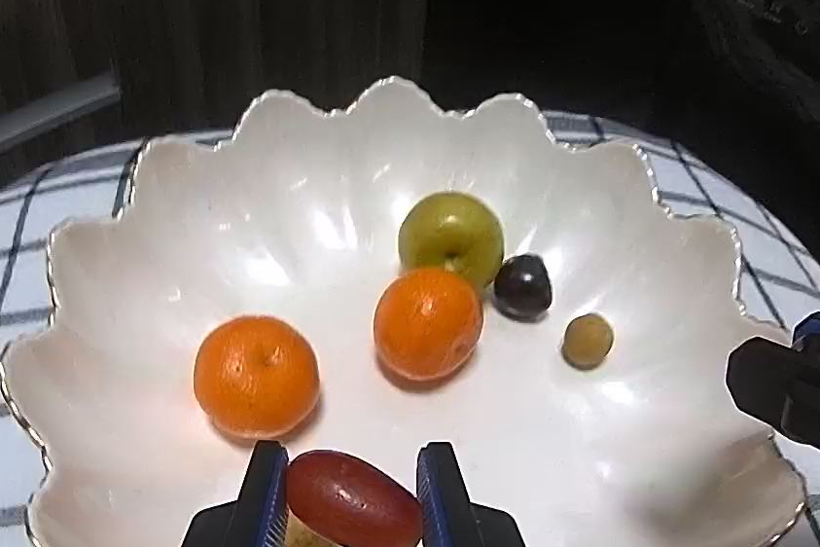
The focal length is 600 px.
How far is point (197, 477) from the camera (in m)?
0.209
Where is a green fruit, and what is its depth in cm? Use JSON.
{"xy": [453, 232], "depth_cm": 24.7}
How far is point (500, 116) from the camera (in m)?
0.282
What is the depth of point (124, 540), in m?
0.162
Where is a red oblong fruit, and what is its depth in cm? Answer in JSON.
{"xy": [339, 495], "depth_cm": 10.9}
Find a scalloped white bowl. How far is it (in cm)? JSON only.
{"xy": [626, 469], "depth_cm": 21.3}
